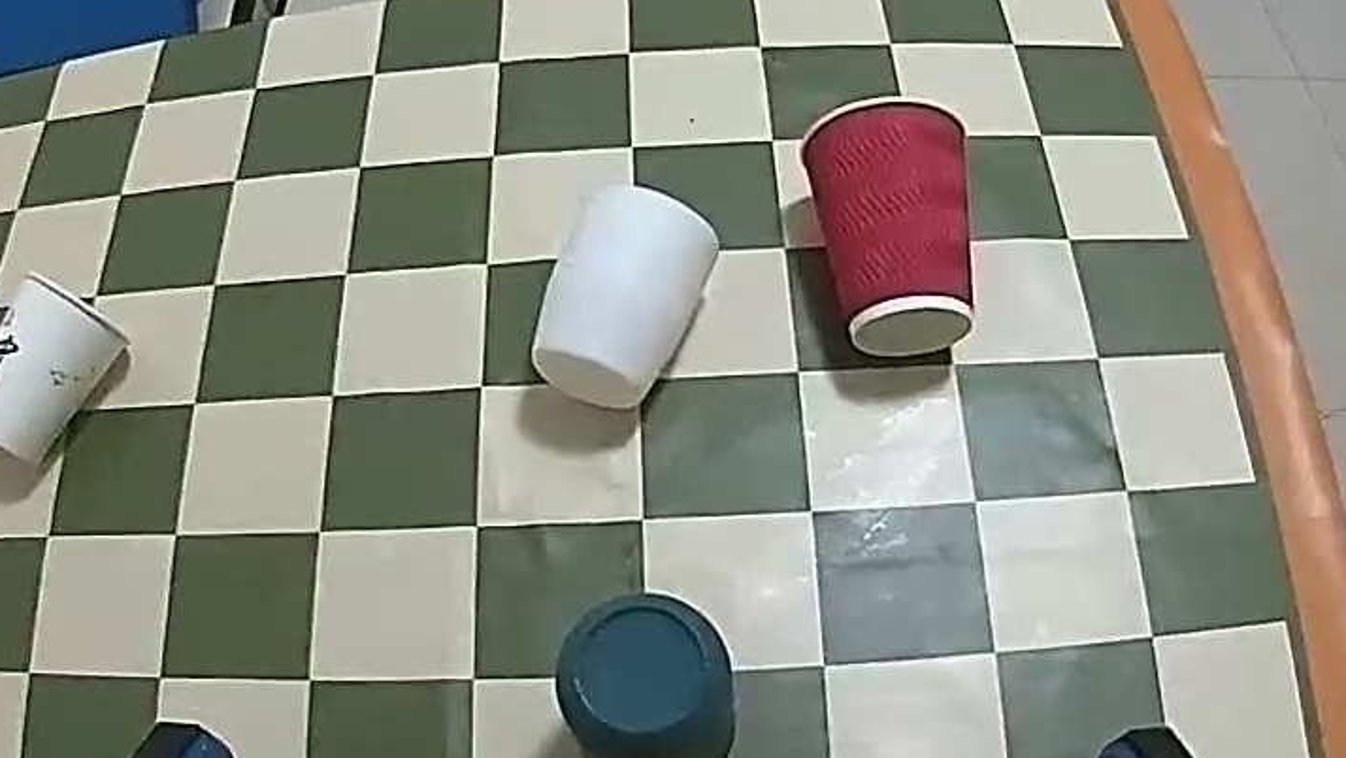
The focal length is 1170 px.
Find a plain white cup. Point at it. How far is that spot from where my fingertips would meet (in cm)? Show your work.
Where the fingertips would meet: at (667, 741), depth ≈ 12.9 cm
Plain white cup: at (630, 274), depth ≈ 53.7 cm
Ahead = object depth − fingertip depth = 53.7 − 12.9 = 40.8 cm
Right of the fingertips ≈ -1.4 cm
Down from the fingertips ≈ -10.4 cm
Straight-line distance = √(ahead² + right² + down²) = √(40.8² + (-1.4)² + (-10.4)²) = 42.1 cm
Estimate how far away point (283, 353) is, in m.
0.60
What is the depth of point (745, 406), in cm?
57.7
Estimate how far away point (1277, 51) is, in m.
1.63
